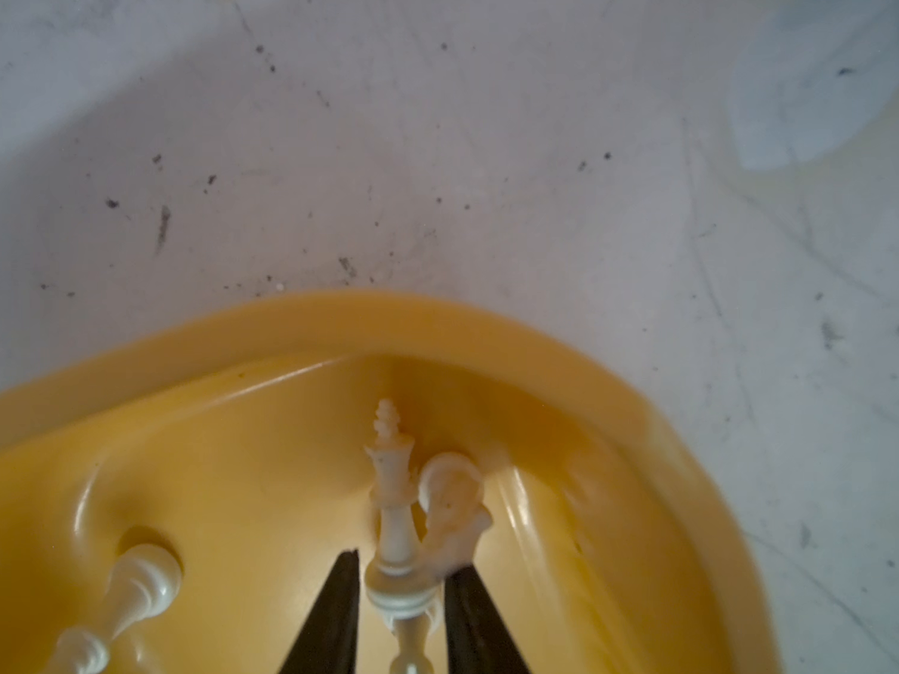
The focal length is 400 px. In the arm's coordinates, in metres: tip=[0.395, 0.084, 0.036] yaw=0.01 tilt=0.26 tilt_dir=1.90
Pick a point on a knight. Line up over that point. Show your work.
Knight: at (453, 504)
Where the gripper would land: (396, 573)
Error right in the image ≈ 0.013 m
Error up in the image ≈ 0.016 m
Image right, in the arm's axes = (cos(yaw), sin(yaw)) = (cos(0.01), sin(0.01)) = (1.000, 0.010)
Image up, in the arm's axes = (-sin(yaw), cos(yaw)) = (-0.010, 1.000)
Move = error right × image right + error up × image up = 0.013 × (1.000, 0.010) + 0.016 × (-0.010, 1.000) = (0.013, 0.016) m
New position = tip + move = (0.395, 0.084) + (0.013, 0.016) = (0.408, 0.100) m
Length of the move = √(0.013² + 0.016²) = 0.021 m
Lined up to begin with (within 0.02 m)? 0.021 ≥ 0.02, so no
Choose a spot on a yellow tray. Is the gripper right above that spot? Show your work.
Yellow tray: at (274, 319)
Where the gripper would land: (396, 573)
Error right in the image ≈ -0.008 m
Error up in the image ≈ 0.063 m
Image right, in the arm's axes = (cos(yaw), sin(yaw)) = (cos(0.01), sin(0.01)) = (1.000, 0.010)
Image up, in the arm's axes = (-sin(yaw), cos(yaw)) = (-0.010, 1.000)
Move = error right × image right + error up × image up = -0.008 × (1.000, 0.010) + 0.063 × (-0.010, 1.000) = (-0.009, 0.063) m
New position = tip + move = (0.395, 0.084) + (-0.009, 0.063) = (0.386, 0.147) m
Length of the move = √((-0.009)² + 0.063²) = 0.064 m
Lined up (within 0.02 m)? 0.064 ≥ 0.02, so no
